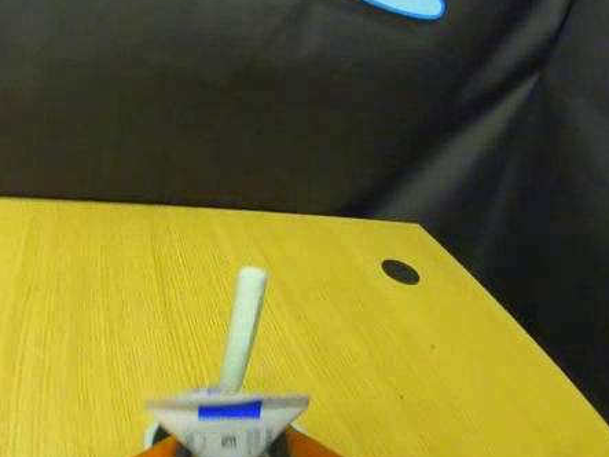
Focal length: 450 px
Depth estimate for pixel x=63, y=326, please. 33.0 cm.
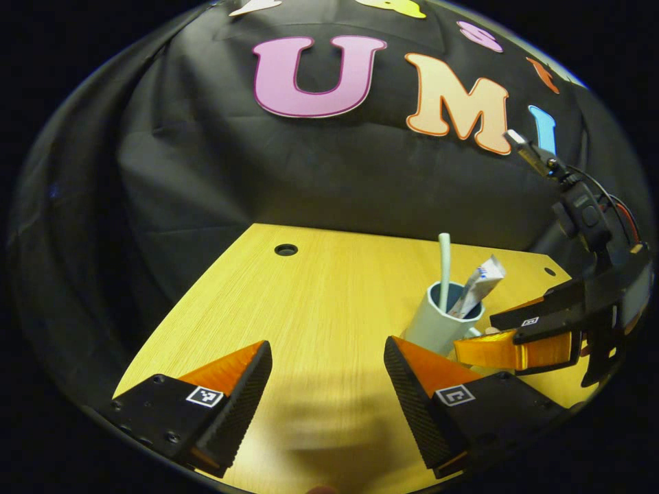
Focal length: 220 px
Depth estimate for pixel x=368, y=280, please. 42.1 cm.
